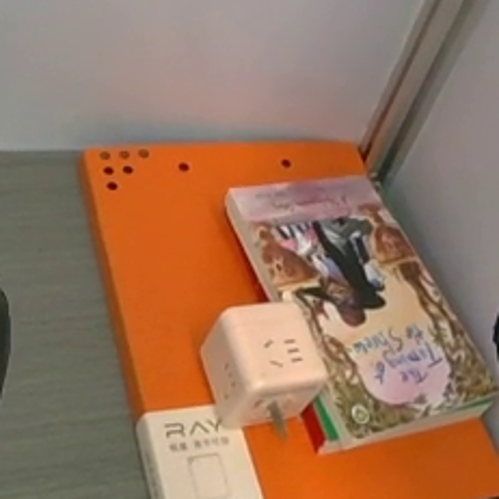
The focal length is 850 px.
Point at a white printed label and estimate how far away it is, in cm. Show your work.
Position in the image: (201, 471)
Opposite edges: (147, 484), (250, 458)
Apparent size = √((250 - 147)² + (484 - 458)²) = 106 px
True size ≈ 6.3 cm
Distance = focal length · true size / apparent size = 850 · 6.3 / 106 = 50.5 cm
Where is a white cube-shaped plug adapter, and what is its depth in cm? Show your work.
Position in the image: (264, 363)
Opposite edges: (249, 305), (277, 416)
Apparent size = √((277 - 249)² + (416 - 305)²) = 114 px
True size ≈ 6.8 cm
Distance = focal length · true size / apparent size = 850 · 6.8 / 114 = 50.7 cm
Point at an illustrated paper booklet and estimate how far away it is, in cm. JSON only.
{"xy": [327, 245], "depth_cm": 60.9}
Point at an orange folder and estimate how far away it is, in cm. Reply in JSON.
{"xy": [171, 255], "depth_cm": 59.5}
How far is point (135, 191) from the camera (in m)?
0.625
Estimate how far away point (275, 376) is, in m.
0.494
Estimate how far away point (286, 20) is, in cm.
61.2
